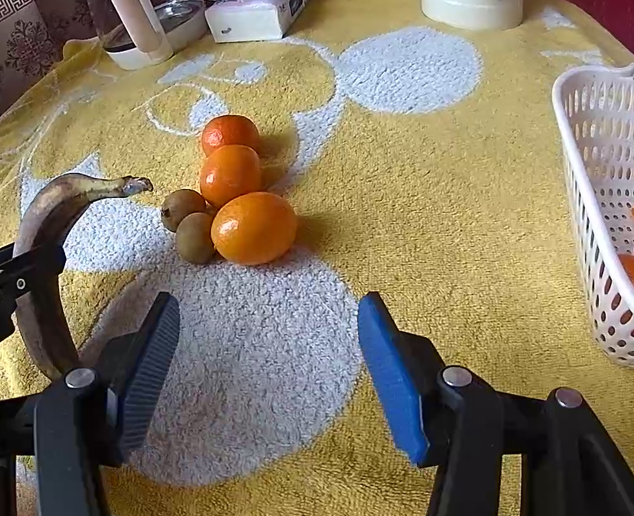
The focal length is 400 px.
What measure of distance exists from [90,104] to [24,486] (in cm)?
39.6

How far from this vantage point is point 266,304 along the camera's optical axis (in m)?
0.199

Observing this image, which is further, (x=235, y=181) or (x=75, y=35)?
(x=75, y=35)

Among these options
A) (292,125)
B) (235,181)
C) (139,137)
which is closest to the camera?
(235,181)

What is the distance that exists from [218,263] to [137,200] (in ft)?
0.320

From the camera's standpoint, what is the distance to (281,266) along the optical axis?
0.211 m

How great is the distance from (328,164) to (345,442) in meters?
0.171

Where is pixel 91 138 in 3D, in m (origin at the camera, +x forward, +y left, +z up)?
(0.328, 0.219, 0.113)

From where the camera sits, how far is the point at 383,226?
0.710 ft

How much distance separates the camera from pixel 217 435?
15.8cm

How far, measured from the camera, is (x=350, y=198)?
0.760 ft

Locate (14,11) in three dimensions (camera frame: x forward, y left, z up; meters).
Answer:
(0.515, 0.616, 0.491)

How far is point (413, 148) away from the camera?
0.817 feet

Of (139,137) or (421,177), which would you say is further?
(139,137)

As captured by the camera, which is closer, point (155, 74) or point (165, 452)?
point (165, 452)

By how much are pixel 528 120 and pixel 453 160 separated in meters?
0.078

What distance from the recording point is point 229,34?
1.305ft

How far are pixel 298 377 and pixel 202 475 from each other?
2.41 inches

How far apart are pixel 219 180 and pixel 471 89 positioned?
20.9 centimetres

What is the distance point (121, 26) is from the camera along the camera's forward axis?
0.391 meters

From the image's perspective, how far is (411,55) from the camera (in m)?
0.315

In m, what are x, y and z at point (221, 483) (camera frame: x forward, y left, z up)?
(0.143, 0.036, -0.096)

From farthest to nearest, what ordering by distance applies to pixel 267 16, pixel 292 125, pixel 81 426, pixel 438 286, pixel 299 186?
1. pixel 267 16
2. pixel 292 125
3. pixel 299 186
4. pixel 438 286
5. pixel 81 426
